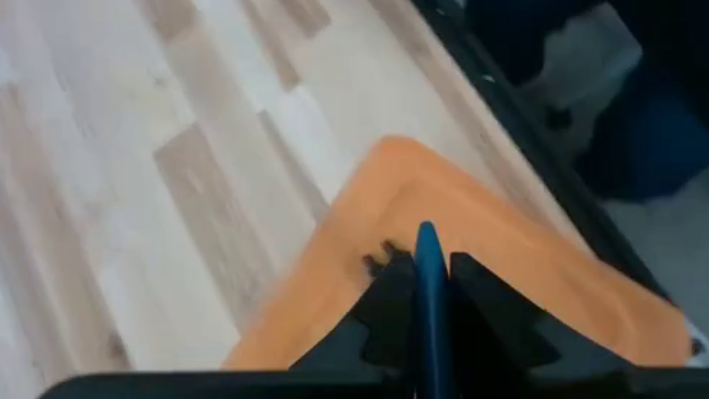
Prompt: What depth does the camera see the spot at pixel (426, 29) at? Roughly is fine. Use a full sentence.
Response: The spot at pixel (426, 29) is at a depth of 335 mm.

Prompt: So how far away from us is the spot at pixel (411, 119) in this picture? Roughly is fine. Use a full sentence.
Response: The spot at pixel (411, 119) appears at a camera distance of 331 mm.

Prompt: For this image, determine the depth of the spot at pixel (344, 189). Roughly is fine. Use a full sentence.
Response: In camera coordinates, the spot at pixel (344, 189) has a depth of 338 mm.

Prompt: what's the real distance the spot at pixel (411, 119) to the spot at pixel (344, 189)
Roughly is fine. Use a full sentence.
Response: The actual distance between the spot at pixel (411, 119) and the spot at pixel (344, 189) is close to 69 mm.

